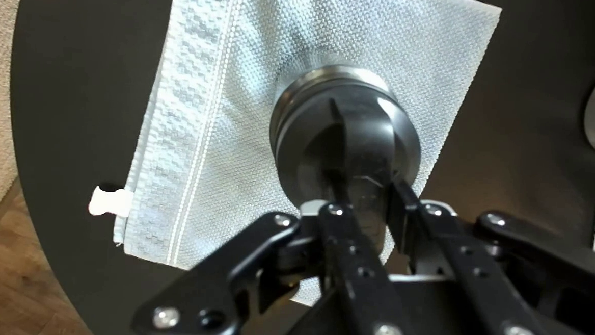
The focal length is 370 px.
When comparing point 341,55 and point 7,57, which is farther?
point 7,57

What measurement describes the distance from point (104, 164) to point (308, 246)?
0.402 meters

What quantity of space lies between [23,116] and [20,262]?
122.2cm

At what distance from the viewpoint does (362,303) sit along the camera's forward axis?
3.04 inches

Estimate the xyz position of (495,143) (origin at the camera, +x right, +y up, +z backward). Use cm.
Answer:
(24.0, 3.0, -45.2)

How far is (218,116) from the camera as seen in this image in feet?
1.385

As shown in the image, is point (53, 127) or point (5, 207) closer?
point (53, 127)

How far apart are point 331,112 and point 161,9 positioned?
0.996ft

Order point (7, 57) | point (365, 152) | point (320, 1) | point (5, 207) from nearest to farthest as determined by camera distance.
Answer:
point (365, 152)
point (320, 1)
point (7, 57)
point (5, 207)

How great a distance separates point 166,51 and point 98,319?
37.7 cm

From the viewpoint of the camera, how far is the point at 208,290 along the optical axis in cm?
9.0

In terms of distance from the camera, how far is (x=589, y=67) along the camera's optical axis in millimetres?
426

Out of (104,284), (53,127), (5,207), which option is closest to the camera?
(53,127)

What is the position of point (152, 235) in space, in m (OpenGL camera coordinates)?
(-0.182, -0.086, -0.470)

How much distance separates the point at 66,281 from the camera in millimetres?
496

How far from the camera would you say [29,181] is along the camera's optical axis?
1.483 feet

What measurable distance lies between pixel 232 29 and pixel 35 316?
5.146 ft

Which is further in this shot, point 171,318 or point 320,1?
point 320,1

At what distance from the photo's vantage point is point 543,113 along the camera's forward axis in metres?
0.443

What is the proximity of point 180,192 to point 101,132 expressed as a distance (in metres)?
0.113

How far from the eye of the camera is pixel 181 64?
1.322 feet

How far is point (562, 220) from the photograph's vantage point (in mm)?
493

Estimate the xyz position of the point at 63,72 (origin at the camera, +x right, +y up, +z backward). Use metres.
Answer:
(-0.257, 0.104, -0.411)
